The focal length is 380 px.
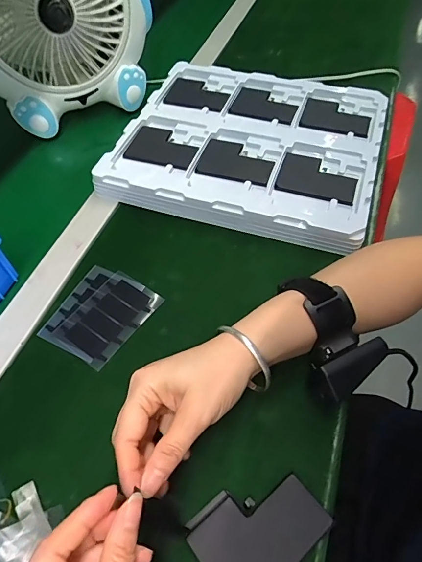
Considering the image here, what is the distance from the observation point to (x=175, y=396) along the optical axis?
25.8cm

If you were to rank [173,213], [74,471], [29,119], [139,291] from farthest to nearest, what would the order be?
[29,119] → [173,213] → [139,291] → [74,471]

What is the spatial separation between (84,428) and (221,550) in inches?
5.52

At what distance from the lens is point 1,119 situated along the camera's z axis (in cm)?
54.2

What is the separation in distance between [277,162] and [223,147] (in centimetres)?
7.4

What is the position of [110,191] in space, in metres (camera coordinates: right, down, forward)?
(-0.122, -0.109, 0.468)

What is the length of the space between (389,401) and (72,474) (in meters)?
0.470

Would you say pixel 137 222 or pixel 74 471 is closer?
pixel 74 471

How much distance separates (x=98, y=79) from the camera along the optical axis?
21.56 inches

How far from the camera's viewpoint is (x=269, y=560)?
0.867 feet

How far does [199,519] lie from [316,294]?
0.616 ft

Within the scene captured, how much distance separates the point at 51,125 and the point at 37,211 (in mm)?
169

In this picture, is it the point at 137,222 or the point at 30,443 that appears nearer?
the point at 30,443

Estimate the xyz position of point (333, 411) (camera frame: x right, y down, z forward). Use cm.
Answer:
(10.0, 10.8, 31.7)

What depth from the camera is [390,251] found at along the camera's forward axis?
35.2cm

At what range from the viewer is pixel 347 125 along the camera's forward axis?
0.524m

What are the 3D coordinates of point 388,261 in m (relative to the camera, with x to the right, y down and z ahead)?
(0.159, -0.018, 0.344)

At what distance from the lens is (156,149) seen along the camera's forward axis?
49.7 cm

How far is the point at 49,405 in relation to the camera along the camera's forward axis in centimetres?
33.4

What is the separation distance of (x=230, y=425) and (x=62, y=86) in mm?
497

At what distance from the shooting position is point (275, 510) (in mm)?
280

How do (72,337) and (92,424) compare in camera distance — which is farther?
(72,337)

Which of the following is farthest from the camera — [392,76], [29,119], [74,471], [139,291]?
[392,76]
